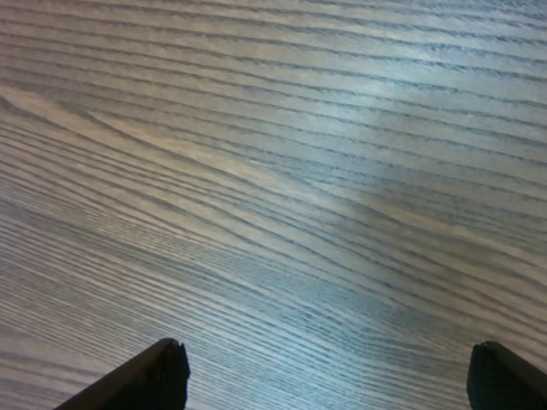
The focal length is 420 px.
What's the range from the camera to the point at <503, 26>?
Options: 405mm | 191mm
191mm
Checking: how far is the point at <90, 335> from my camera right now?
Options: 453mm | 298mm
298mm
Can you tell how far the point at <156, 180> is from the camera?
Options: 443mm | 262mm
262mm
